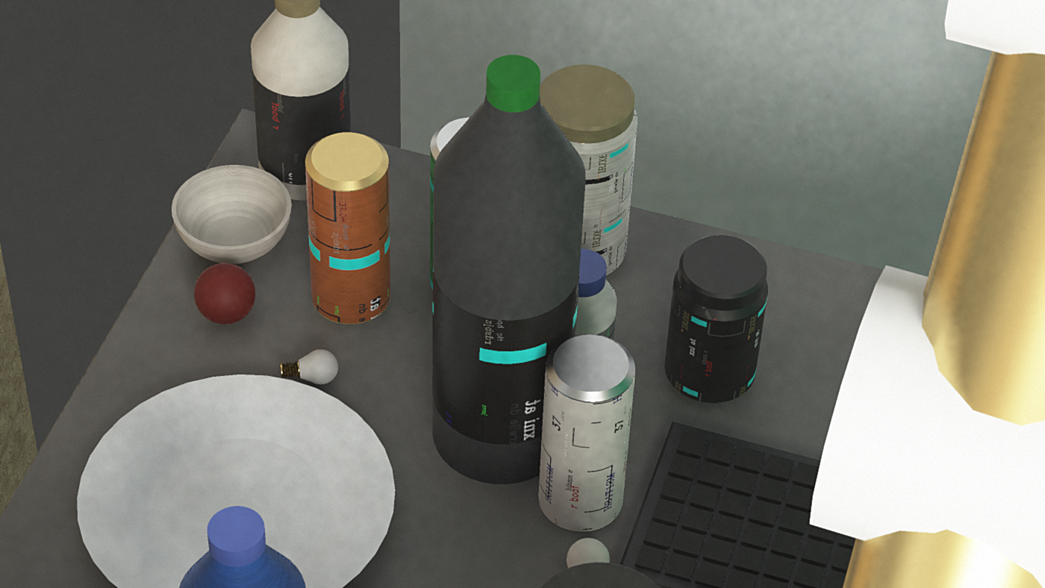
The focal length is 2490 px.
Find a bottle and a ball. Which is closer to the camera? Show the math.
Bottle: pixel (502, 275), depth ~ 143.6 cm
Ball: pixel (225, 293), depth ~ 163.4 cm
Depths: 143.6 < 163.4
Closer to the camera: bottle
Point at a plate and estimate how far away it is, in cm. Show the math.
Pixel: (231, 461)
Endpoints: (80, 481), (393, 481)
Size in the image = 393 - 80 = 313 px
Real size ~ 19.4 cm
Depth = focal length * real size / size in the image = 2490 * 19.4 / 313 = 154.3 cm
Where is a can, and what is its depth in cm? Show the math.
Pixel: (585, 432)
Endpoints: (542, 430), (628, 435)
Size in the image = sqrt((628 - 542)**2 + (435 - 430)**2) = 86 px
Real size ~ 5.2 cm
Depth = focal length * real size / size in the image = 2490 * 5.2 / 86 = 150.6 cm
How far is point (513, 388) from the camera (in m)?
1.510
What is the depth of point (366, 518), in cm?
154.0
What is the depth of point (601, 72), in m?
1.626
